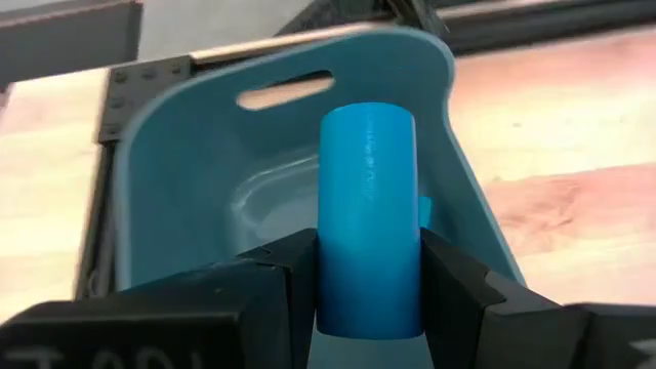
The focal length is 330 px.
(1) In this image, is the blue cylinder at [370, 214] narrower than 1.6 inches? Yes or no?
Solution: yes
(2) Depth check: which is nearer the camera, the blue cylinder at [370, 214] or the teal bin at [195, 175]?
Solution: That's the blue cylinder.
